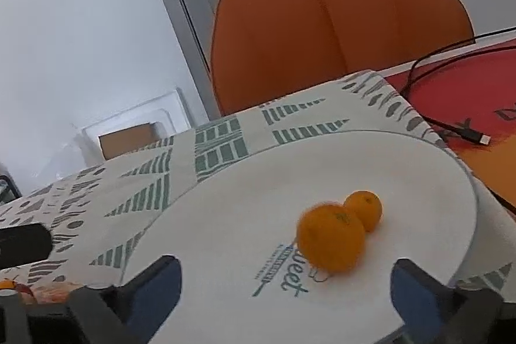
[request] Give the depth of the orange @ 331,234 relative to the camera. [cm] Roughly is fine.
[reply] 23
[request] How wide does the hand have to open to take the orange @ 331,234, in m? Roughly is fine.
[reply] 0.04
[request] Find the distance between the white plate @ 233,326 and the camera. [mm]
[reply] 222
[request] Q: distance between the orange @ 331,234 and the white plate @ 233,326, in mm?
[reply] 72
